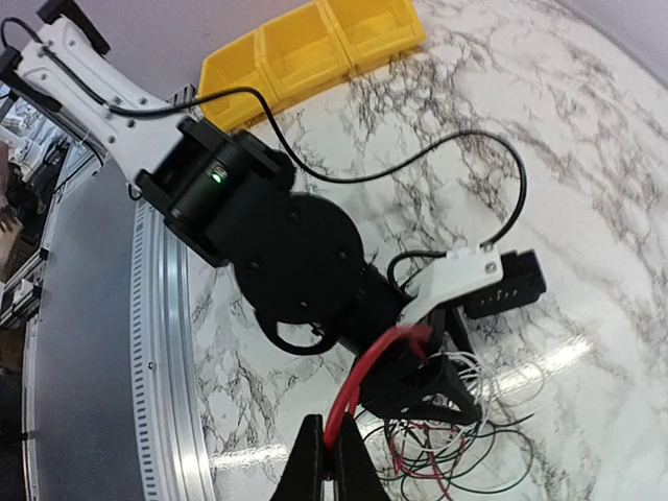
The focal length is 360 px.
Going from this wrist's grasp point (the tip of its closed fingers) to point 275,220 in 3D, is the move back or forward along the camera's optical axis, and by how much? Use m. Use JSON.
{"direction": "forward", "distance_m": 0.056}

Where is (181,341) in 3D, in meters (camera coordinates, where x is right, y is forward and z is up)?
(-0.184, 0.425, -0.120)

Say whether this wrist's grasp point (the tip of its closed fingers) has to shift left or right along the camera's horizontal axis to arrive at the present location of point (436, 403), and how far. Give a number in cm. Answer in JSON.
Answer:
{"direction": "right", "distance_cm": 8.0}

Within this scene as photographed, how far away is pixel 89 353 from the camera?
1.639ft

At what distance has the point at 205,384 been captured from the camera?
1.259 feet

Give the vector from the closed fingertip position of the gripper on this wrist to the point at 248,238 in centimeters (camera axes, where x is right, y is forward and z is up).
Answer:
(-3.3, 5.6, 5.6)

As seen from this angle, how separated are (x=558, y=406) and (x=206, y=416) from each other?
0.361 m

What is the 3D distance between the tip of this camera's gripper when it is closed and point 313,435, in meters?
0.016

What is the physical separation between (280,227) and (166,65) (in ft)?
2.448

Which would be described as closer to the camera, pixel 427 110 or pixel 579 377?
pixel 579 377

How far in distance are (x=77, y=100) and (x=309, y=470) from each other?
268mm

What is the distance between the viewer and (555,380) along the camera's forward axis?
24.9 cm

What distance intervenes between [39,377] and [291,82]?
2.449ft

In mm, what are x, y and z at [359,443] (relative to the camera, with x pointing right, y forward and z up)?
(8, 76, -46)

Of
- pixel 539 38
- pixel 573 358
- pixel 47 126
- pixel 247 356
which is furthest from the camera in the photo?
pixel 47 126

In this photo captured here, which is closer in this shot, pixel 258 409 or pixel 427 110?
pixel 258 409

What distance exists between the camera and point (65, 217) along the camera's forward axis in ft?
2.479

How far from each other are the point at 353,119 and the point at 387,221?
172 mm

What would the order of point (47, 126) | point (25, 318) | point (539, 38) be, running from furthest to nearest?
point (47, 126), point (25, 318), point (539, 38)

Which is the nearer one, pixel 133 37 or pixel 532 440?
pixel 532 440

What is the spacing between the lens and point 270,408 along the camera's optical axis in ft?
1.120

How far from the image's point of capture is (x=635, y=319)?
0.770 ft

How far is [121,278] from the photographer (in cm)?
53.5

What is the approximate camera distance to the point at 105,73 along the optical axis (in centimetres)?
20.5

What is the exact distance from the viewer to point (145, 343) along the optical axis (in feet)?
1.477

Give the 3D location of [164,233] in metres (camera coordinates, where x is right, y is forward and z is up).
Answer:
(-0.256, 0.534, 0.023)

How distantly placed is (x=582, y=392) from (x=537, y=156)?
24.7 centimetres
